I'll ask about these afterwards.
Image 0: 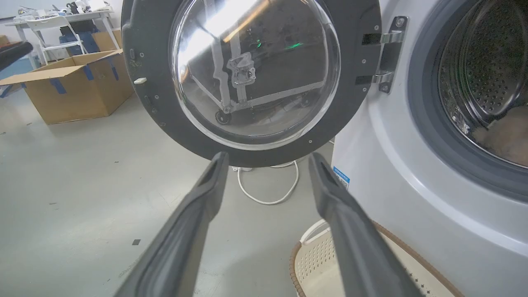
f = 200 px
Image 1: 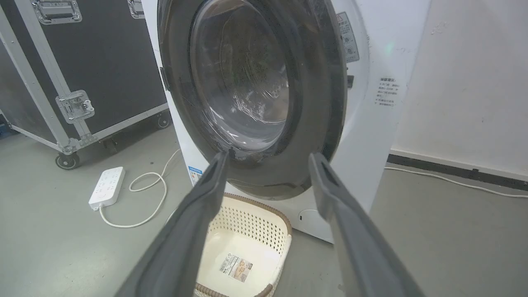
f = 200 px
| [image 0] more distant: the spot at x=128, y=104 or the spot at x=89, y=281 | the spot at x=128, y=104 |
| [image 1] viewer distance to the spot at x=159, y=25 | 46 centimetres |
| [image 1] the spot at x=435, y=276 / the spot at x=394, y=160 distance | 51 centimetres |
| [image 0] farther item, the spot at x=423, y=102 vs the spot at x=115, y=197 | the spot at x=115, y=197 |
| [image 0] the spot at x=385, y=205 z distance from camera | 50 centimetres |
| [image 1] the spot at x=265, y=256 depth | 59 centimetres |
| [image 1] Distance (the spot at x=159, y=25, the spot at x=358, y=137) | 51 centimetres |
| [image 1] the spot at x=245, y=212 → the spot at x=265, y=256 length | 14 centimetres |
